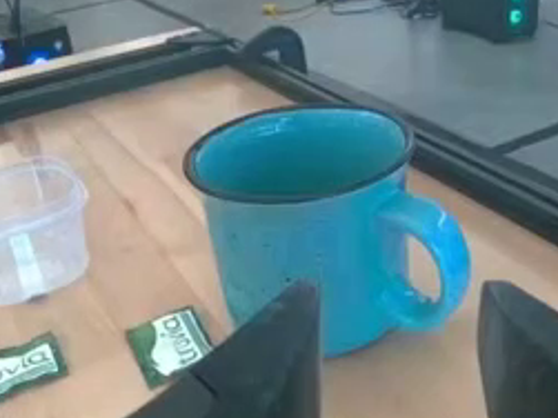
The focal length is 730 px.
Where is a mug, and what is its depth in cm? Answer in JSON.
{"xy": [296, 170], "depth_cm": 40.3}
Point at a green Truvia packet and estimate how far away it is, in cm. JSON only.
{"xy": [167, 341], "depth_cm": 37.8}
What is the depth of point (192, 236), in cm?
47.9
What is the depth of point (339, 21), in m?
4.159
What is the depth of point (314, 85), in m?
0.696
